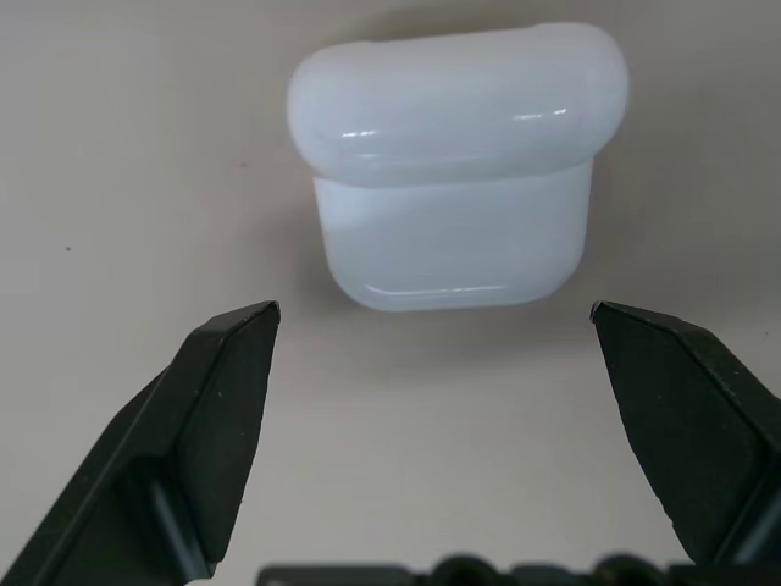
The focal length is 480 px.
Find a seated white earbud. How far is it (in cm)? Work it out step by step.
Pixel: (448, 147)
Opposite edges: (315, 184), (592, 157)
Apparent size = sqrt((592 - 315)^2 + (184 - 157)^2) = 278 px
Physical size: about 4.6 cm
Distance from the camera = focal length * physical size / apparent size = 480 * 4.6 / 278 = 7.9 cm
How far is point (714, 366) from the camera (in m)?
0.07
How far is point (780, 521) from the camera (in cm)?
6.3
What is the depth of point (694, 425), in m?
0.07
